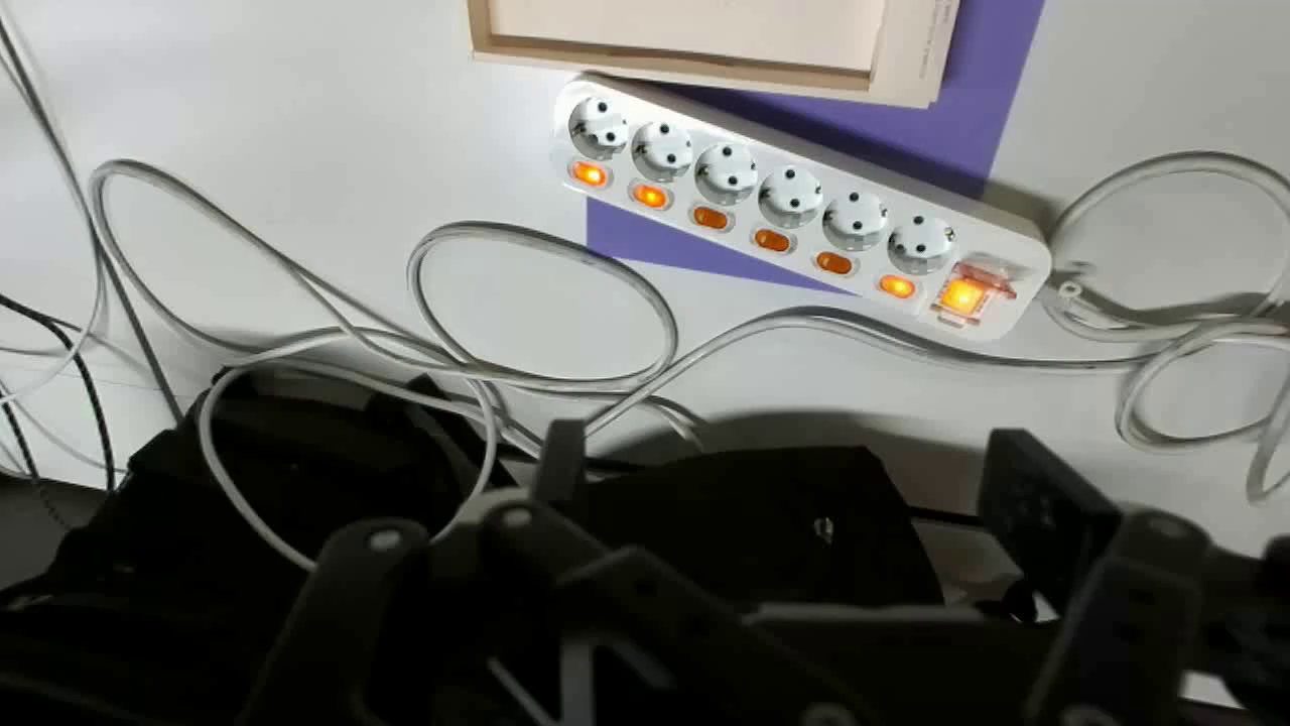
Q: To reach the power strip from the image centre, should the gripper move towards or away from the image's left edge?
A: away from
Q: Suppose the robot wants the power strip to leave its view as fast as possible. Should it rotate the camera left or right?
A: left
